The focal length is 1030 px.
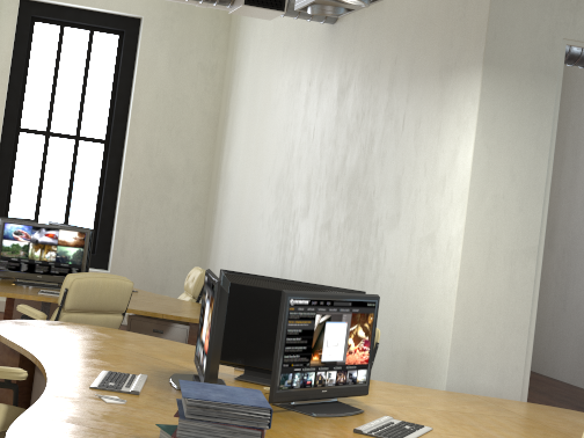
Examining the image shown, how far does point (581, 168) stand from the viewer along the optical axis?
1396 cm

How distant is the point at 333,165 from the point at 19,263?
2.89m

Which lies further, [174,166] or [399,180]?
[174,166]

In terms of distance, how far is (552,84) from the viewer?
22.9ft

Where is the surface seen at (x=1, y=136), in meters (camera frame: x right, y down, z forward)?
(-3.67, -1.04, 12.66)

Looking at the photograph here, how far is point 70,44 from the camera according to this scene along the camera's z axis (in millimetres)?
20411

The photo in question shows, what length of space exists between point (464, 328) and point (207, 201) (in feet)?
22.8

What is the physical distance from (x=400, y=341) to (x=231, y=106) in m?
6.00

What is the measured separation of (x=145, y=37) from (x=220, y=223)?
2.61 m

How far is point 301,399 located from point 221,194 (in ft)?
26.4

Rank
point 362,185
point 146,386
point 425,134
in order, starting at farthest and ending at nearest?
point 362,185 > point 425,134 > point 146,386

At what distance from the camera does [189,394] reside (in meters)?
3.58

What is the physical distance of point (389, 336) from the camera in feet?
25.1

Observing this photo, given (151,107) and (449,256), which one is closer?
(449,256)

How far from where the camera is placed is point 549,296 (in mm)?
14318

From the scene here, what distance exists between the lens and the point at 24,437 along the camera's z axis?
3542 millimetres

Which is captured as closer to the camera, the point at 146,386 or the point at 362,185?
the point at 146,386

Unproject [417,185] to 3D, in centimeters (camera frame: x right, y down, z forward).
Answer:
(88, -24, 751)

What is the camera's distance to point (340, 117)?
9.15 meters

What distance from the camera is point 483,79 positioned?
6.81 m

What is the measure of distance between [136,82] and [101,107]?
815 centimetres

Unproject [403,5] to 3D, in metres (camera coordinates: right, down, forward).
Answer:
(0.86, -1.67, 8.11)

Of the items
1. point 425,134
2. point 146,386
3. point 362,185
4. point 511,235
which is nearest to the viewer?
point 146,386
